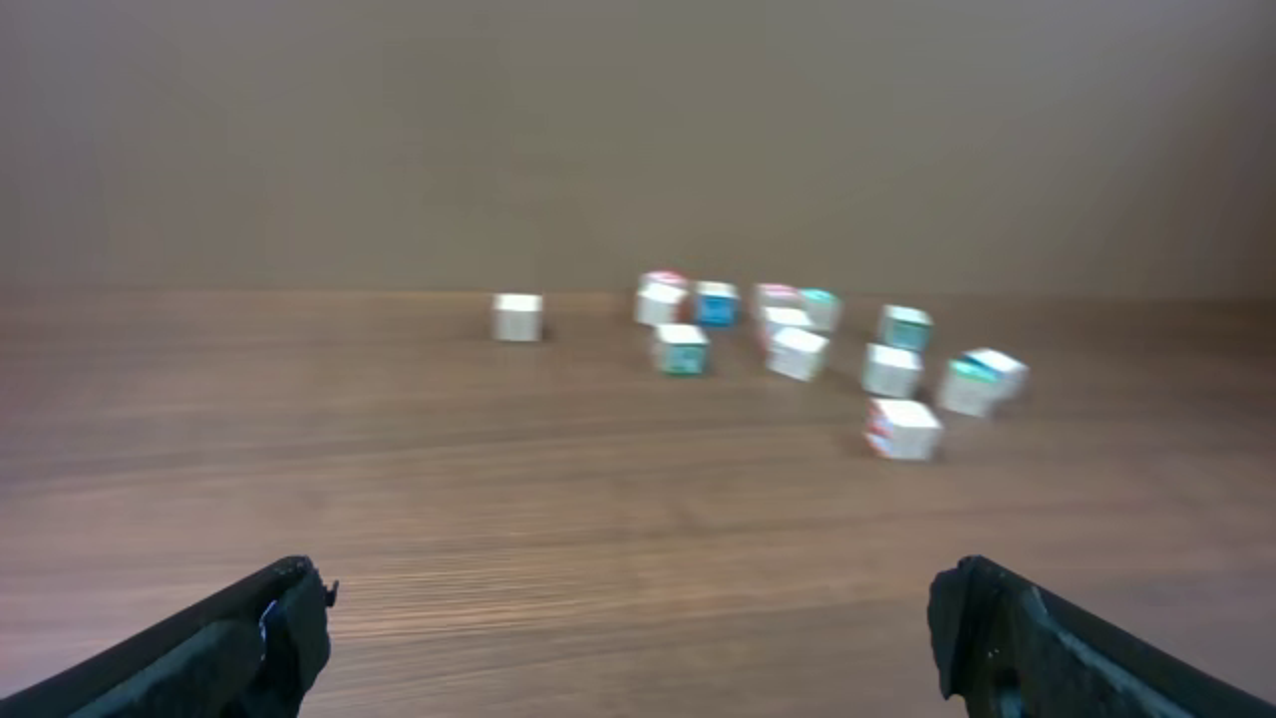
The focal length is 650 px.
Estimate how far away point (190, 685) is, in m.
0.068
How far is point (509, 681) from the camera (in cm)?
27.2
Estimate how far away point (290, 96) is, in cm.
51.1
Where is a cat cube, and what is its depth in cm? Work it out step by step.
Pixel: (906, 322)
Edges: (879, 323), (930, 333)
Size in pixels = √((930 − 879)² + (333 − 323)²) = 52 px
Actual size ≈ 4.4 cm
Distance = focal length × actual size / size in pixels = 650 × 4.4 / 52 = 55.0 cm
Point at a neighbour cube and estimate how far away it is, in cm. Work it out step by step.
Pixel: (680, 342)
Edges: (654, 349), (706, 349)
Size in pixels = 706 − 654 = 52 px
Actual size ≈ 4.1 cm
Distance = focal length × actual size / size in pixels = 650 × 4.1 / 52 = 51.2 cm
